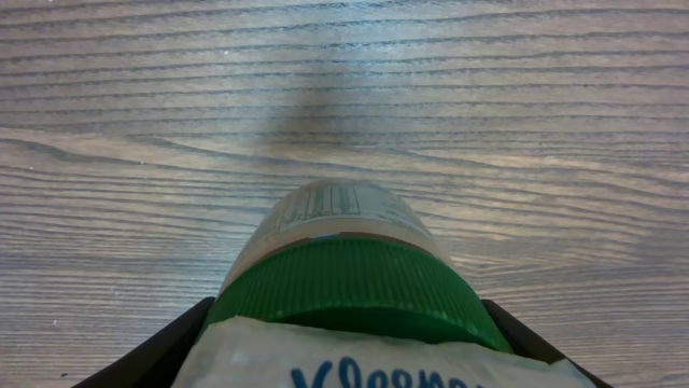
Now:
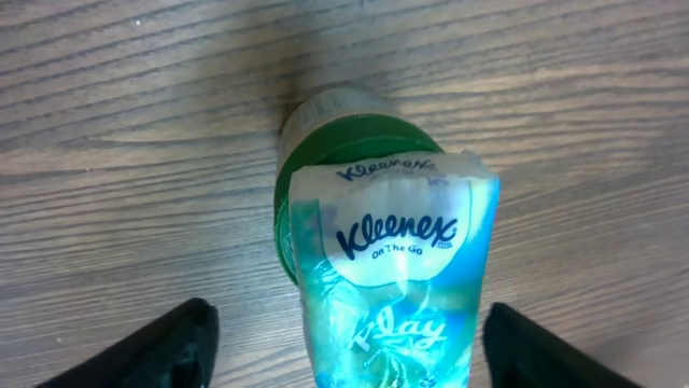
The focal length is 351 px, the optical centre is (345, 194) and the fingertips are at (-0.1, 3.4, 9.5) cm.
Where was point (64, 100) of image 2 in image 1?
[144, 101]
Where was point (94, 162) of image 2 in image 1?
[150, 157]
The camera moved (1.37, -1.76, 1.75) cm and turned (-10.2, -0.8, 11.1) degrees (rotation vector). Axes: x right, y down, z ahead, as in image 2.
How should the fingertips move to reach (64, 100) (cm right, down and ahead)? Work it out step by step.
In image 1: (144, 101)
Lens distortion: small
Corrected for the turn = (144, 101) rotated by (10.2, 0.8, -11.1) degrees = (119, 75)
Disparity in x = 119 - 64 = 55 px
Pixels from centre = 119 - 345 = -226 px
Depth = (focal length · move right - pixels from centre · move ahead) / disparity = (351 · 1.37 - (-226) · 1.75) / 55 = (480.87 - (-395.5)) / 55 = 876.37 / 55 = 15.9 cm
Right of the camera ≈ -12.9 cm
Down from the camera ≈ -4.3 cm
From the fingertips = (right, down, depth) - fingertips = (-12.9, -4.3, 15.9) - (-0.1, 3.4, 9.5) = (-12.8, -7.7, 6.4) cm
Is that point where the fingertips would close? no
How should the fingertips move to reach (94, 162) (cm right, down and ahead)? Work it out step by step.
In image 1: (150, 157)
Lens distortion: small
Corrected for the turn = (150, 157) rotated by (10.2, 0.8, -11.1) degrees = (142, 132)
Disparity in x = 142 - 94 = 48 px
Pixels from centre = 142 - 345 = -203 px
Depth = (focal length · move right - pixels from centre · move ahead) / disparity = (351 · 1.37 - (-203) · 1.75) / 48 = (480.87 - (-355.25)) / 48 = 836.12 / 48 = 17.4 cm
Right of the camera ≈ -12.6 cm
Down from the camera ≈ -1.6 cm
From the fingertips = (right, down, depth) - fingertips = (-12.6, -1.6, 17.4) - (-0.1, 3.4, 9.5) = (-12.5, -5.0, 7.9) cm
Is that point where the fingertips would close? no
